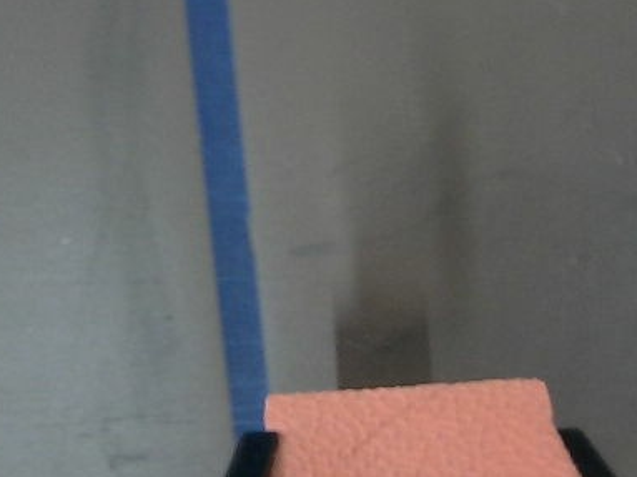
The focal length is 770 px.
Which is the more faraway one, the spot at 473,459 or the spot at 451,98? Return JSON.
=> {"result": "spot at 451,98"}
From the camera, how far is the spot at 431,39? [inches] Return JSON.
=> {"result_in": 7}
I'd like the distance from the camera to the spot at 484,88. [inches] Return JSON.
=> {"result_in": 7}
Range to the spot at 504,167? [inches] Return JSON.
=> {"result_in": 7}
